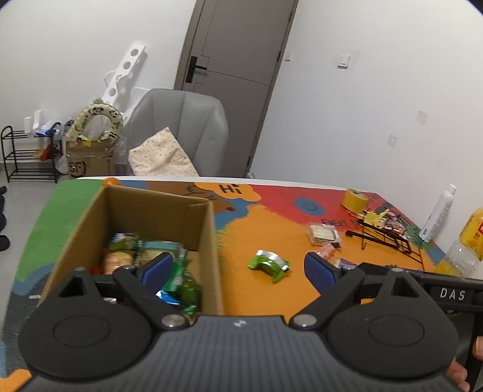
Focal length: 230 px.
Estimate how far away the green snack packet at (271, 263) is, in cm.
37.2
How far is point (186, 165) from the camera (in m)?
1.024
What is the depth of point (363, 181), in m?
1.058
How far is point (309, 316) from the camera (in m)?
0.062
